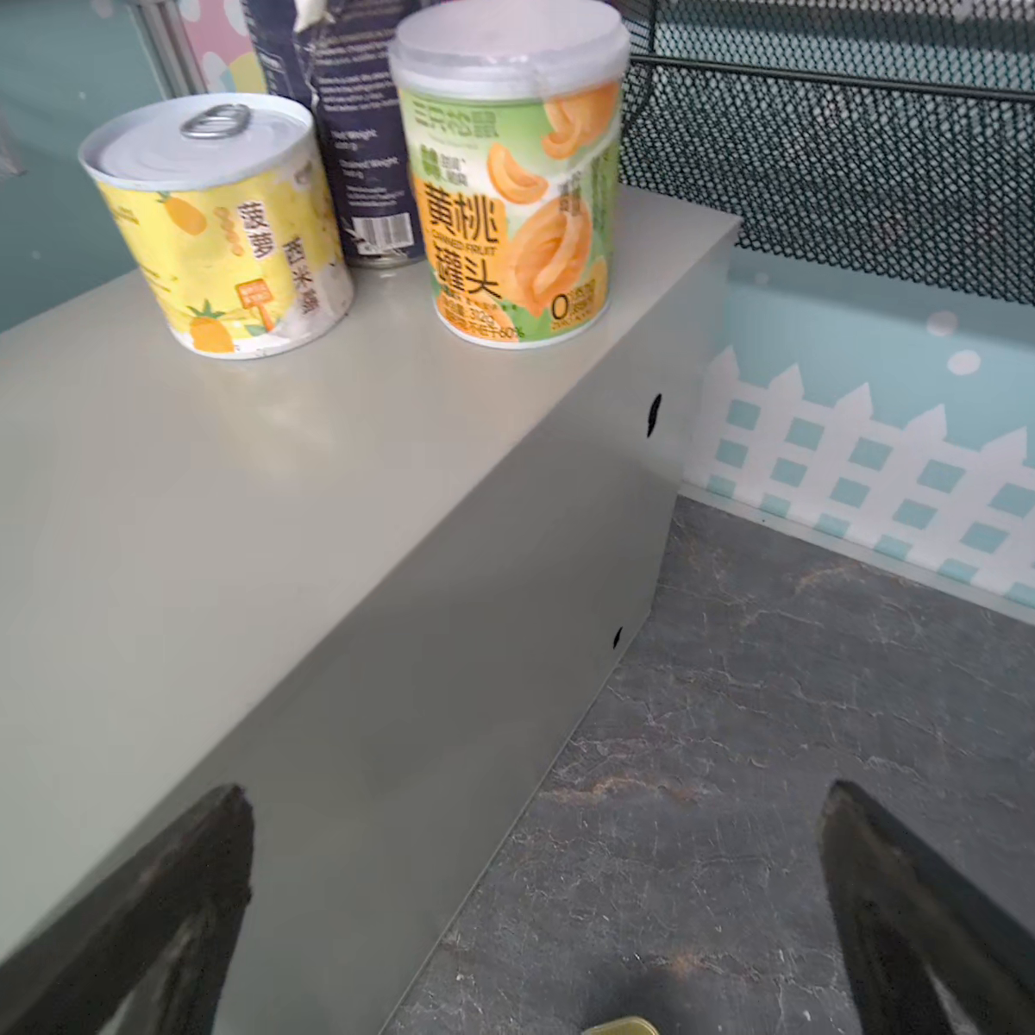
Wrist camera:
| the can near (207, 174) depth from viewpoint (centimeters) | 18.4 |
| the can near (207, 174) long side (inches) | 3.8 |
